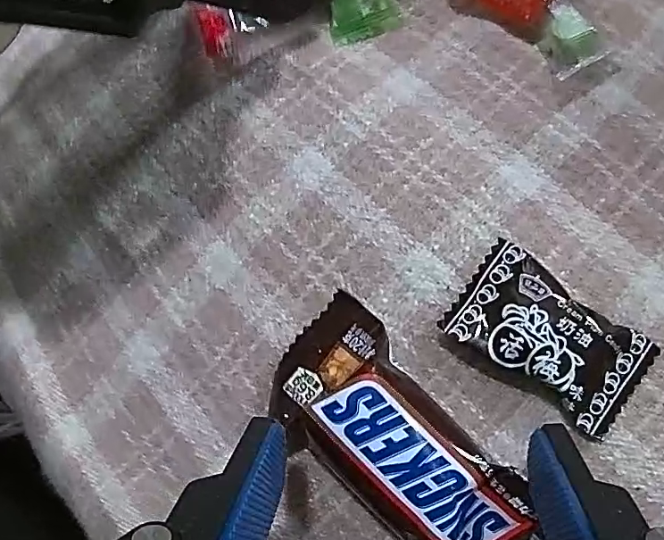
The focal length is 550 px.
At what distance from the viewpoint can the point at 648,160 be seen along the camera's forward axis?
13.6 centimetres

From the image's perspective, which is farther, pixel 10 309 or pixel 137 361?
pixel 10 309

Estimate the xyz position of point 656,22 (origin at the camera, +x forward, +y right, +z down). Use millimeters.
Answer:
(144, 103, -83)

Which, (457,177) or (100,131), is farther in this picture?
(100,131)

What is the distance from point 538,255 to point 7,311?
0.641 ft

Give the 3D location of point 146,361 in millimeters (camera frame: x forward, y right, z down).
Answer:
(167, -60, 28)

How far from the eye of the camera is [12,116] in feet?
0.741

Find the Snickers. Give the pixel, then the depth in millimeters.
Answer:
(407, 470), 118 millimeters

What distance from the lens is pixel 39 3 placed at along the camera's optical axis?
0.098 meters

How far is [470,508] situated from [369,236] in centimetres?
7.8

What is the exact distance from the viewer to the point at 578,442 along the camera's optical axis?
0.123m

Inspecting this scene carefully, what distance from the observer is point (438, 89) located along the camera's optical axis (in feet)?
0.527

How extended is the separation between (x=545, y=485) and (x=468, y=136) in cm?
10.0

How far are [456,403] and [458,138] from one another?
0.075m

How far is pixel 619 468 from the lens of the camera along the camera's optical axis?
0.388 feet

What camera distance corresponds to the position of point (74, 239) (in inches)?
7.48

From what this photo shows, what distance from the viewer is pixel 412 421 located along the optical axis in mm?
121

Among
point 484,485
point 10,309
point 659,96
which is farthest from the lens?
point 10,309
